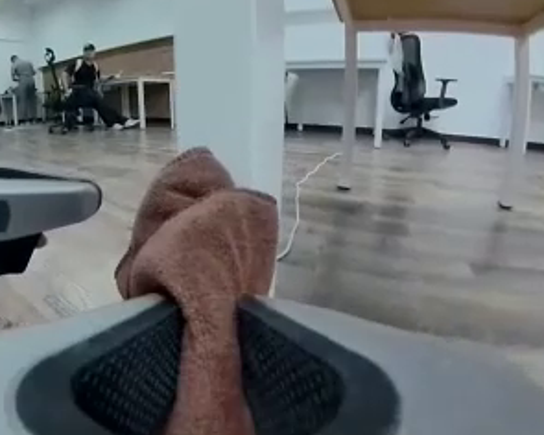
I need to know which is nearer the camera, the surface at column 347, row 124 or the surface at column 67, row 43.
The surface at column 347, row 124
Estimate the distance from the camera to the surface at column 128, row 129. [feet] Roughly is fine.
10 ft
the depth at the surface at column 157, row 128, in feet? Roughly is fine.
11 ft
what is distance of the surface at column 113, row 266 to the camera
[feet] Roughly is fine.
2 ft
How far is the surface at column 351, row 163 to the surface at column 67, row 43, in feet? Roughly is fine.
20 ft
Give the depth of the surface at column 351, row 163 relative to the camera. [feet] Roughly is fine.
4 ft
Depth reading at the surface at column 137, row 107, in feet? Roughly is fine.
13 ft
